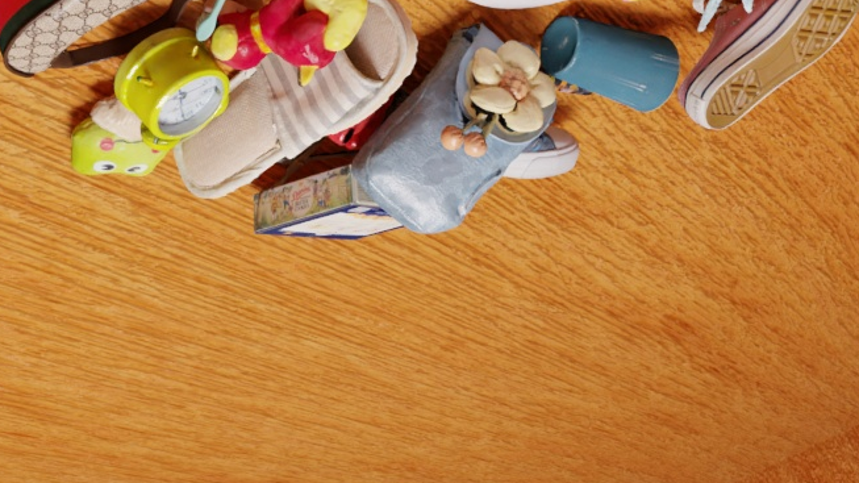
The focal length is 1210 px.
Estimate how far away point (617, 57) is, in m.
1.11
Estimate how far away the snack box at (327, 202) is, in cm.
119.0
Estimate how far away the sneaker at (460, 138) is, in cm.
119.1
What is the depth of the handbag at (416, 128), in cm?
106.9
